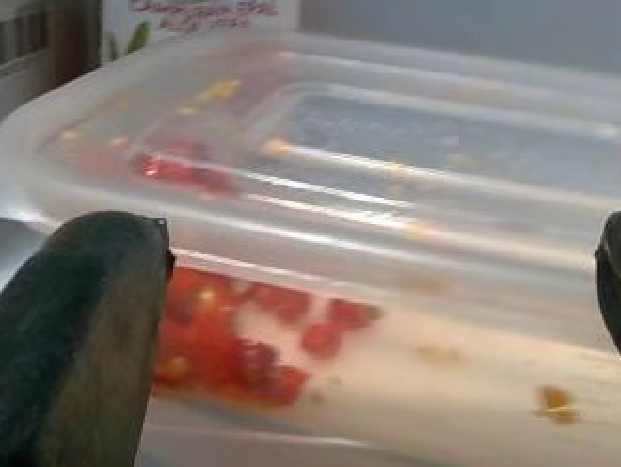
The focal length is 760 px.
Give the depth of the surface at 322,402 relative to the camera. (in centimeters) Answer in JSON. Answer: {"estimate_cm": 17.3}
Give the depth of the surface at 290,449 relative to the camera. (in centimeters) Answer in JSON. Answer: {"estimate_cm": 17.7}
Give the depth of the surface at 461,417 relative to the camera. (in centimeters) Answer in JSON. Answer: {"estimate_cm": 16.9}
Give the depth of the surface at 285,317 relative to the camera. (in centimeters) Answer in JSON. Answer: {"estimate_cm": 17.8}
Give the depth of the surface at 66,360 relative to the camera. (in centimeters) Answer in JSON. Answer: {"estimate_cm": 6.6}
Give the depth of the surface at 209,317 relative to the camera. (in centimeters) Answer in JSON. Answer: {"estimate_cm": 17.5}
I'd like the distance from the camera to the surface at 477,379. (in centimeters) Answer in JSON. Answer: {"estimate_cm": 17.1}
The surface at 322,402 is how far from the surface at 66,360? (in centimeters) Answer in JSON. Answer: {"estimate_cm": 11.2}
